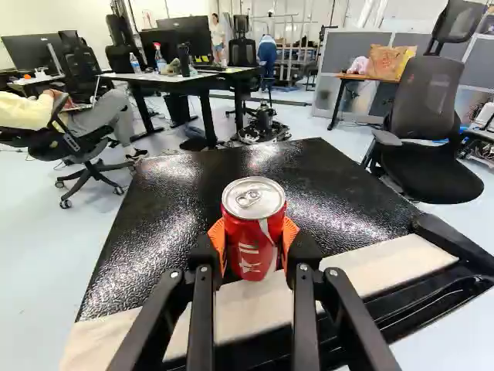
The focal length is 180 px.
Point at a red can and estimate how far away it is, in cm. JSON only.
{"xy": [252, 200], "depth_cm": 15.4}
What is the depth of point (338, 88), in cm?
303.0
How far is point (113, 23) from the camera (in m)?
3.379
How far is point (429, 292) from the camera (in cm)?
19.8
